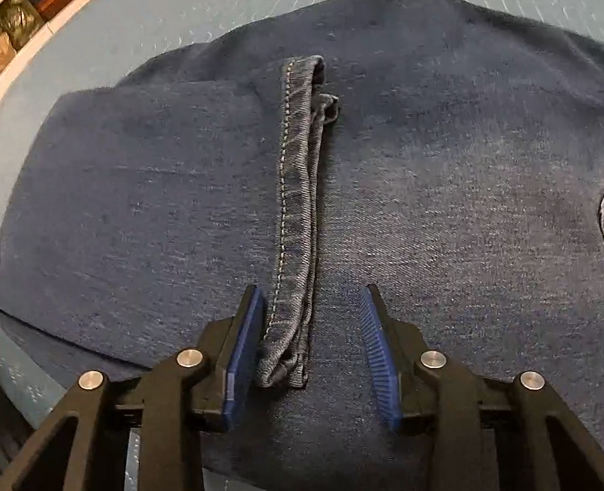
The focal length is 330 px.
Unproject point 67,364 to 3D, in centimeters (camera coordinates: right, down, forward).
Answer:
(-13.3, 7.1, 14.7)

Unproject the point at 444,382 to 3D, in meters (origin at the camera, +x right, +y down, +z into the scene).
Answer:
(0.034, 0.034, 0.071)

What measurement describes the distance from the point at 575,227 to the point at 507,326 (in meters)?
0.057

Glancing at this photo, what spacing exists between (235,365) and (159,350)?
0.241 ft

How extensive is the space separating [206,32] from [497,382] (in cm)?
36.2

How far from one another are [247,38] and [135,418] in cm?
23.8

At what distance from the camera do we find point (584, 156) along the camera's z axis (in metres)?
0.119

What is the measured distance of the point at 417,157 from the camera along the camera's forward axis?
143 mm

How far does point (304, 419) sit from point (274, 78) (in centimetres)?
17.3

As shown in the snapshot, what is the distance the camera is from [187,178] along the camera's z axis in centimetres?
17.1

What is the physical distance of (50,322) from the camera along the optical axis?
0.515 ft

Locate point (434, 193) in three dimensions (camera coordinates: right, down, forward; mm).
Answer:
(57, -22, 134)

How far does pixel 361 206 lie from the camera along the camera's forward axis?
142 mm

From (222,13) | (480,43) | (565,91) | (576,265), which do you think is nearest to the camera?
(576,265)

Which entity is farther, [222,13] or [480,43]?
[222,13]

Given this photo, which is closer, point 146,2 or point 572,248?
point 572,248

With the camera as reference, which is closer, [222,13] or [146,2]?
[222,13]

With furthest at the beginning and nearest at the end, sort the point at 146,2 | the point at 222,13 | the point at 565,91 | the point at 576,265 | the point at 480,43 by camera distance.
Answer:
the point at 146,2 > the point at 222,13 > the point at 480,43 > the point at 565,91 > the point at 576,265

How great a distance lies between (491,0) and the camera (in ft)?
0.713

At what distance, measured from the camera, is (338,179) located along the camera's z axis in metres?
0.151

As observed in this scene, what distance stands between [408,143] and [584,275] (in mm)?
104

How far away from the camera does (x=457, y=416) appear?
0.060 meters

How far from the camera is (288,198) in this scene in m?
0.147
